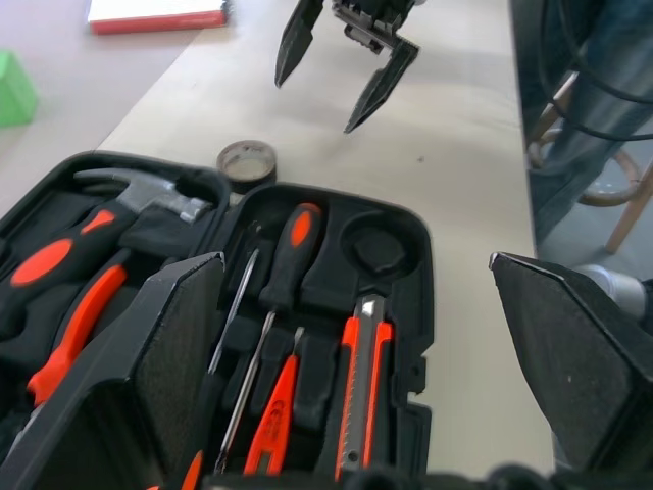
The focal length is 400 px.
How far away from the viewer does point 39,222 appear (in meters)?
0.275

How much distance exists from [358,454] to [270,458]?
0.043m

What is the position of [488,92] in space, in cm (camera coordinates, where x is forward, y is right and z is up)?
(42.3, 17.1, 16.4)

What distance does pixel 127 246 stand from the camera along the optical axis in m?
0.264

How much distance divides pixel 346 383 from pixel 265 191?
0.483 ft

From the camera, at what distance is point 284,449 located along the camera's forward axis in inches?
7.95

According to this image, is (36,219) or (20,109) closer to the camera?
(36,219)

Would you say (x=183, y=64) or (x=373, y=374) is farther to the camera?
(x=183, y=64)

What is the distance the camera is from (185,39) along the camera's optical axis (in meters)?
0.445

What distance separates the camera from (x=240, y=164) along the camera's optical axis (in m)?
0.319

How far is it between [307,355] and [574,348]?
0.569 feet

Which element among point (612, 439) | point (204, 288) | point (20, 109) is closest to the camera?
point (612, 439)

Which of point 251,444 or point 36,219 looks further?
point 36,219

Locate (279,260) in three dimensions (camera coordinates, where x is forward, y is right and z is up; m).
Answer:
(0.261, -0.030, -0.009)

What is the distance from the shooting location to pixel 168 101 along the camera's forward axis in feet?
1.225

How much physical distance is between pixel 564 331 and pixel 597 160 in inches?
34.47

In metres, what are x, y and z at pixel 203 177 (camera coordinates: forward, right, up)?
(0.302, -0.092, 0.053)

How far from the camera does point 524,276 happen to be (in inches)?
3.50

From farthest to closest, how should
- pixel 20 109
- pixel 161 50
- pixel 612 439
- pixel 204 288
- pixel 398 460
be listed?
pixel 161 50 → pixel 20 109 → pixel 398 460 → pixel 204 288 → pixel 612 439

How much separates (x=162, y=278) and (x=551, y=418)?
0.080m

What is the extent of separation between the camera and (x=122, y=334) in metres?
0.064

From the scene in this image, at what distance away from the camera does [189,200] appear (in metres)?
0.287

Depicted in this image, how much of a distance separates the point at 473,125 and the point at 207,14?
0.316 metres
